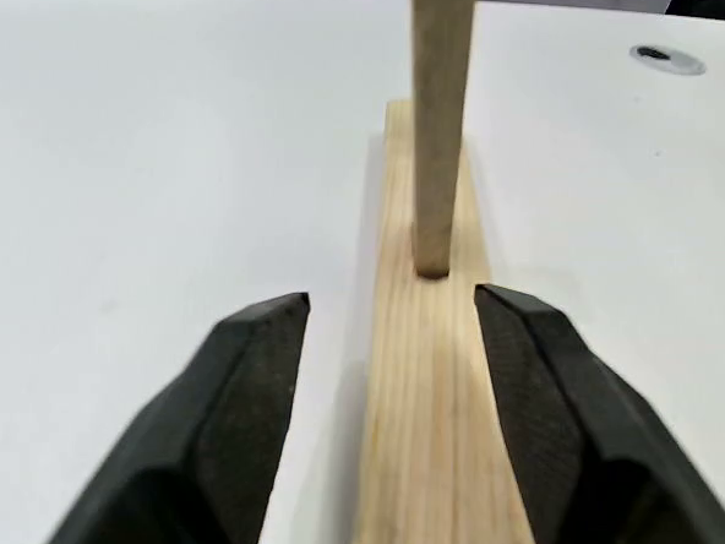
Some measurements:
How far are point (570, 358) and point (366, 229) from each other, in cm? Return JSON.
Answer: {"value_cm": 14.3}
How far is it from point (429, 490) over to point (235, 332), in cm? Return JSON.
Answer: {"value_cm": 6.9}
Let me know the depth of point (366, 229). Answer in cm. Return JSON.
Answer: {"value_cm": 19.5}
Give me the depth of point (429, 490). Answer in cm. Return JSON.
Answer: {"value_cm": 9.8}
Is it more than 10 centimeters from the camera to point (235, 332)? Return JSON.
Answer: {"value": false}
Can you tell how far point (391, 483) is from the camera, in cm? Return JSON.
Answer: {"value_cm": 9.9}
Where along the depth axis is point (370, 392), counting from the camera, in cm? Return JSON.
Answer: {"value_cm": 11.5}
